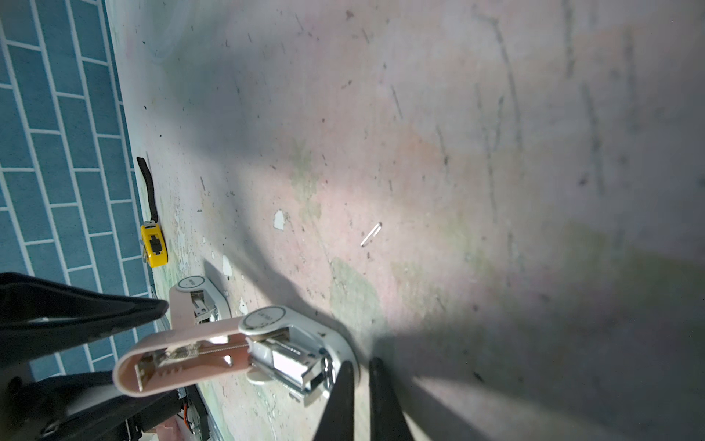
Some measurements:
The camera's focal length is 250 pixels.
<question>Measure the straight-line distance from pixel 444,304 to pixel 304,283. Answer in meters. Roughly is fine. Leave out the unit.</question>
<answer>0.07</answer>
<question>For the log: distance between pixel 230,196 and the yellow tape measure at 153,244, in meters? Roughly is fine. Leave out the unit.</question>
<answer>0.30</answer>
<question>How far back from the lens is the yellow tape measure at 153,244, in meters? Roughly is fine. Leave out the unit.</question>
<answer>0.37</answer>
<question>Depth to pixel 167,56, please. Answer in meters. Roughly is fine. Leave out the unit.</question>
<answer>0.22</answer>
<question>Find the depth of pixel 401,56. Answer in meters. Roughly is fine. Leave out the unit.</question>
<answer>0.07</answer>
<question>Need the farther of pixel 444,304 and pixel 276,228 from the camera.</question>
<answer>pixel 276,228</answer>
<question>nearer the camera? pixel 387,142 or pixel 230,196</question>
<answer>pixel 387,142</answer>
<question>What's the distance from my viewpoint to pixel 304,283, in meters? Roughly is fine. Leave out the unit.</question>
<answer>0.12</answer>
